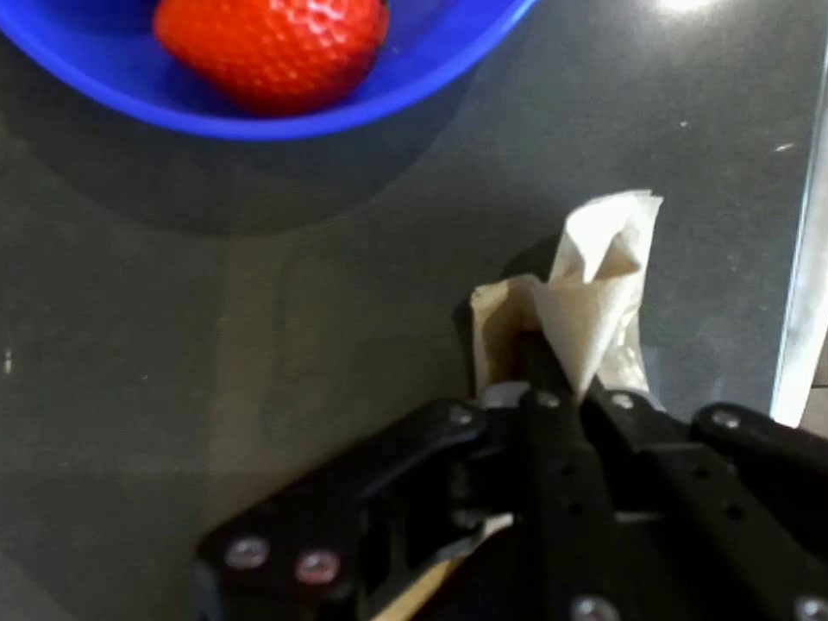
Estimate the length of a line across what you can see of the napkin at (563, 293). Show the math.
True size ≈ 4.2 cm
Edges: (475, 287), (641, 299)
Size in pixels = sqrt((641 - 475)^2 + (299 - 287)^2) = 166 px
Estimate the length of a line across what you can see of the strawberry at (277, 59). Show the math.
True size ≈ 4.1 cm
Edges: (176, 59), (375, 59)
Size in pixels = 375 - 176 = 199 px
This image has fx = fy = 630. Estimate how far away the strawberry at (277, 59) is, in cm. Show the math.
Distance = focal length * true size / size in pixels = 630 * 4.1 / 199 = 13.0 cm
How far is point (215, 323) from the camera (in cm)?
17.5
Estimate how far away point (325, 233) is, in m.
0.172
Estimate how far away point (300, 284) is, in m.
0.174
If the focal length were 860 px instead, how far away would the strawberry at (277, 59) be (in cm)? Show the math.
Distance = focal length * true size / size in pixels = 860 * 4.1 / 199 = 17.7 cm
